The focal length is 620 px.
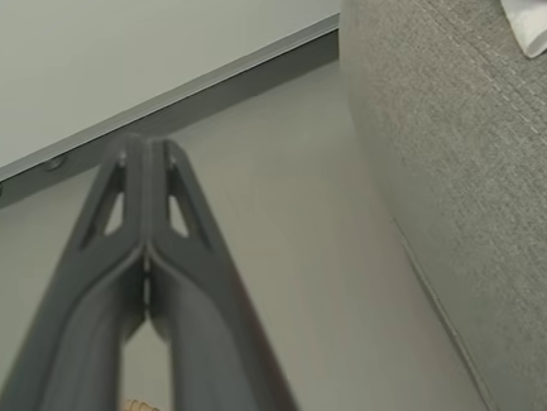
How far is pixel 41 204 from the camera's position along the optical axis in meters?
0.81

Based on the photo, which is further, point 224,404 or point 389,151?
point 389,151

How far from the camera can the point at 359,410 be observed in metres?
0.56

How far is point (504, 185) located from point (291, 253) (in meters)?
0.40

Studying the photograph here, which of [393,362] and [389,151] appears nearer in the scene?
[389,151]

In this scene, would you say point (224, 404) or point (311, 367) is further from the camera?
point (311, 367)

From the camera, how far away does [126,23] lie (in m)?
0.66

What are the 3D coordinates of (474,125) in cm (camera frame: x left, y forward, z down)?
(-8.3, 28.4, -3.5)

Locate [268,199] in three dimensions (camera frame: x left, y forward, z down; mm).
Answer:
(7, 705, -7)

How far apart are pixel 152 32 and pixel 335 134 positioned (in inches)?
9.31

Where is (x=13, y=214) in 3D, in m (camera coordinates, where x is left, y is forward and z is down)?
(0.355, 0.818, 0.019)

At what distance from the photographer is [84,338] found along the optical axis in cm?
6.8

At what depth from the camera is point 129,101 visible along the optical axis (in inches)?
29.03

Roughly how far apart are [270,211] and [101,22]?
0.915 feet

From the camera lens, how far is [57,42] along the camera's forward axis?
2.134 ft

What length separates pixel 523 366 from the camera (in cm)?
28.5

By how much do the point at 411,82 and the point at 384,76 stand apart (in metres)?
0.03

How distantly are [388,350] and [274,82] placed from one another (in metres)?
0.37

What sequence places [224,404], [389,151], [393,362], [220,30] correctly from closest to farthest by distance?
[224,404] → [389,151] → [393,362] → [220,30]

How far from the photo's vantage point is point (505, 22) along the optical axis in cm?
27.7

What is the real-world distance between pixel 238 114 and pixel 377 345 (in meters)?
0.34

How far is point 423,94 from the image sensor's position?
12.37 inches

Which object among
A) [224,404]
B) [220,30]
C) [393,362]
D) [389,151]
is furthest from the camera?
[220,30]
